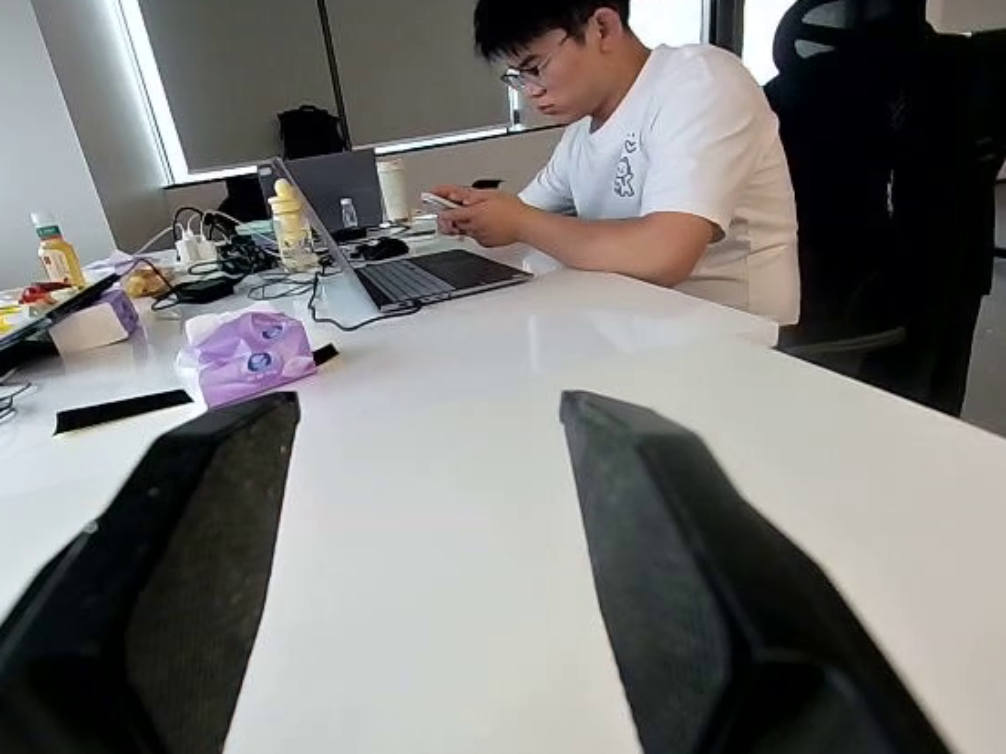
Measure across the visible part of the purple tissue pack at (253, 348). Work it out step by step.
Real span ≈ 11.0 cm
Edges: (192, 369), (304, 332)
Apparent span = √((304 − 192)² + (369 − 332)²) = 118 px
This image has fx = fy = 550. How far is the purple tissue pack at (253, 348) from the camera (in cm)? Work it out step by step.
Distance = focal length × real span ÷ apparent span = 550 × 11.0 ÷ 118 = 51.3 cm
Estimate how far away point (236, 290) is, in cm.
106.3
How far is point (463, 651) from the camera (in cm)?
23.5
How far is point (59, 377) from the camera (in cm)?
70.3
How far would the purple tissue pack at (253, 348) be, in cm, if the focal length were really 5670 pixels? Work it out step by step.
Distance = focal length × real span ÷ apparent span = 5670 × 11.0 ÷ 118 = 528.6 cm
